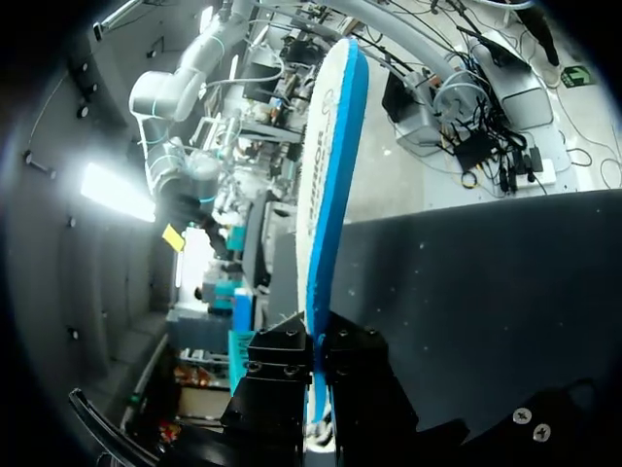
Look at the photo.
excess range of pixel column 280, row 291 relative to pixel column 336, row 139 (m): 0.61
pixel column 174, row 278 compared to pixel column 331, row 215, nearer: pixel column 331, row 215
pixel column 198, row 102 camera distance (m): 3.34
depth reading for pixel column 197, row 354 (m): 3.02
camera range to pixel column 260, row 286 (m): 1.39
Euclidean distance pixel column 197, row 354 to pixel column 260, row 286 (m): 3.13
